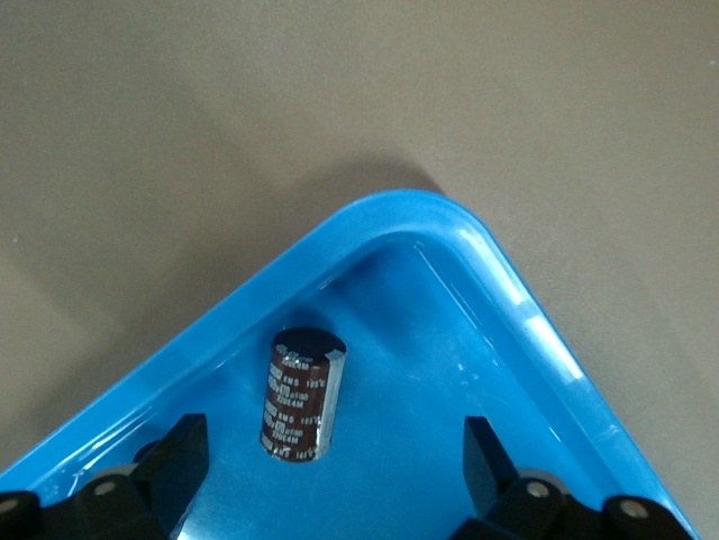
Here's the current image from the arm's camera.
<question>teleop here, will the dark brown capacitor fit between the pads at 6.6 centimeters open? Answer in JSON.</question>
<answer>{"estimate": true}</answer>
<question>Tell me how long the dark brown capacitor is, end to end. Measure in cm. Answer in JSON.</question>
<answer>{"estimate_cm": 5.2}</answer>
<question>How far off is the tray from whoever took this picture (cm)? Answer in JSON.</question>
<answer>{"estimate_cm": 14.0}</answer>
